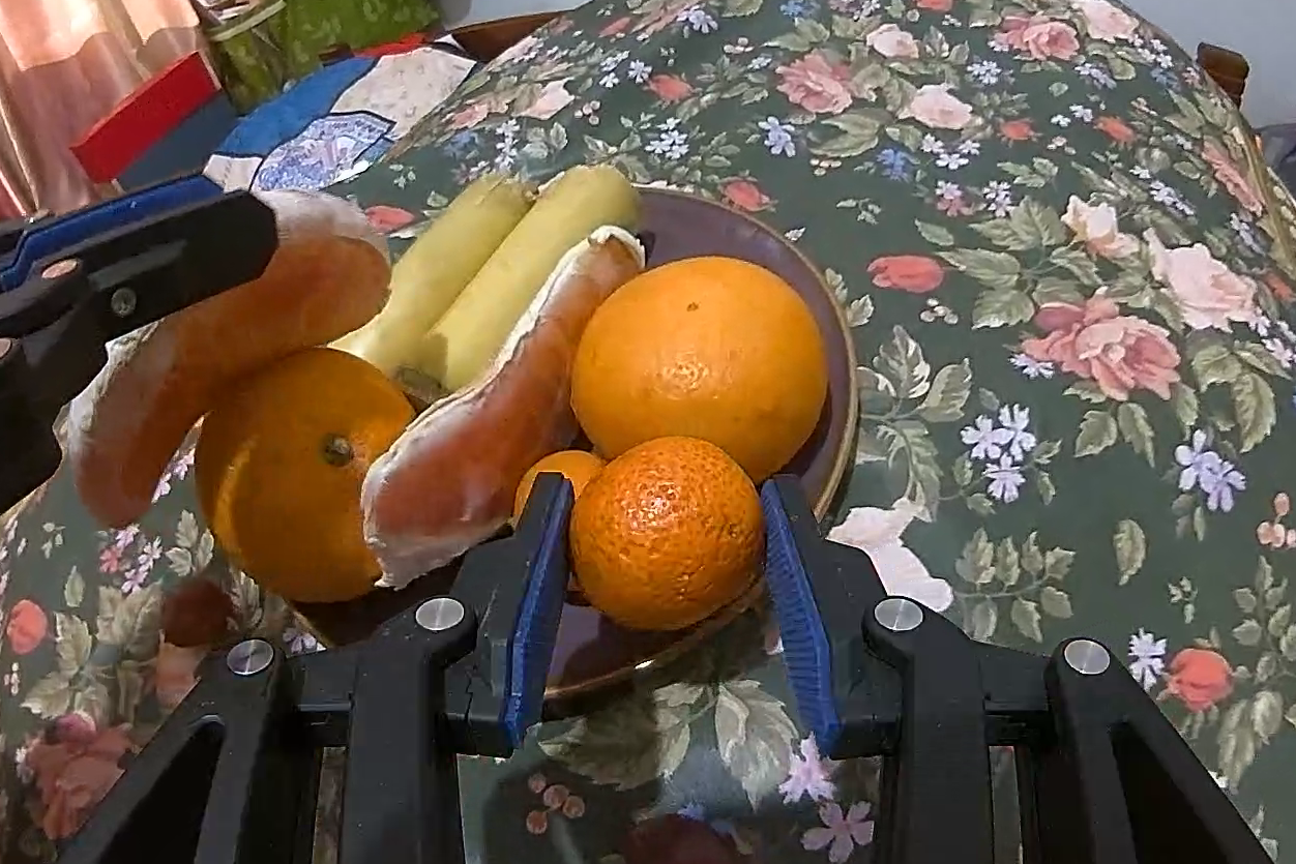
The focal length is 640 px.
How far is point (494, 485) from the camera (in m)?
0.14
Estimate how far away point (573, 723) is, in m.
0.13
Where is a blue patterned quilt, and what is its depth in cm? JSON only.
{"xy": [337, 109], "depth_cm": 84.1}
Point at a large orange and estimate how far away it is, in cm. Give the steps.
Pixel: (702, 366)
Edges: (577, 344), (828, 381)
Size in pixels = √((828 - 577)² + (381 - 344)²) = 254 px
Real size ≈ 6.1 cm
Depth = focal length × real size / size in pixels = 640 × 6.1 / 254 = 15.4 cm
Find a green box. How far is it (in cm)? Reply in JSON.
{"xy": [318, 16], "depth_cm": 118.7}
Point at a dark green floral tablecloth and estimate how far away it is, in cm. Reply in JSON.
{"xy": [1041, 192], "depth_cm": 23.8}
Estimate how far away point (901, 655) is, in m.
0.07
